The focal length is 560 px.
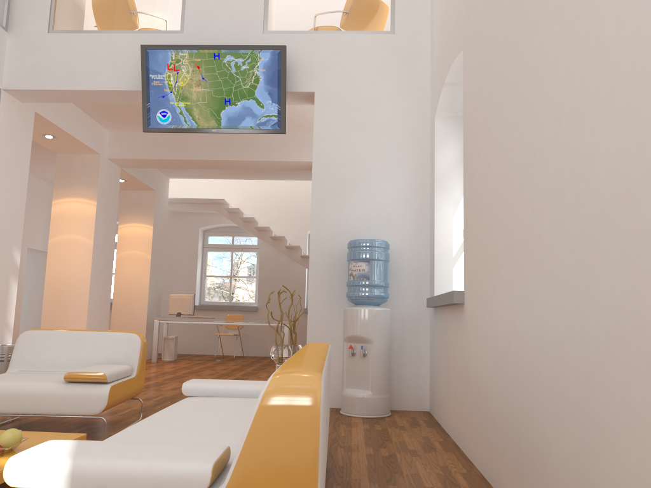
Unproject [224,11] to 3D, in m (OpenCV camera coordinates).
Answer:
(-1.02, -2.33, 5.66)

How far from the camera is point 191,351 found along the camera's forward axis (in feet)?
38.0

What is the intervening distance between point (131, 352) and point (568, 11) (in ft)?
11.6

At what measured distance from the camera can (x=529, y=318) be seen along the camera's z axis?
2255 millimetres

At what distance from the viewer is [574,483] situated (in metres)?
1.77

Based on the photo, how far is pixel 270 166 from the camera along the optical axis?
325 inches

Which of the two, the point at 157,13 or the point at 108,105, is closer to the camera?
the point at 157,13

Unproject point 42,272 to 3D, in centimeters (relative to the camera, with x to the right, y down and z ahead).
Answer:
(-582, 60, 1160)

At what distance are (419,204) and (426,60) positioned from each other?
1.43m

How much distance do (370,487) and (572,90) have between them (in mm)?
1970

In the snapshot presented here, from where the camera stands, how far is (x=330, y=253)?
208 inches

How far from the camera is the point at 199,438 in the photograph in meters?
1.98

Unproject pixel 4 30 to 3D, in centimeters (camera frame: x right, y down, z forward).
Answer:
(-324, -215, 568)

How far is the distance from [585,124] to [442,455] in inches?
92.0

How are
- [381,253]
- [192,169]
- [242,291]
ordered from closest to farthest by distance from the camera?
[381,253] < [192,169] < [242,291]

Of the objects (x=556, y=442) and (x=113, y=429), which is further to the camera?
(x=113, y=429)

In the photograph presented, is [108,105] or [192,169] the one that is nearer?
[108,105]

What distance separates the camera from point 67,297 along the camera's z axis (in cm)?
764

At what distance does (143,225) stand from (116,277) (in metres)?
1.03

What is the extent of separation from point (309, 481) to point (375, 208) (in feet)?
13.4

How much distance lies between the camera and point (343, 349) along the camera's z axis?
486 cm

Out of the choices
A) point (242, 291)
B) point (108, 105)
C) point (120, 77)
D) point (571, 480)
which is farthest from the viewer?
point (242, 291)

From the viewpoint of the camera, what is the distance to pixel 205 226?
470 inches
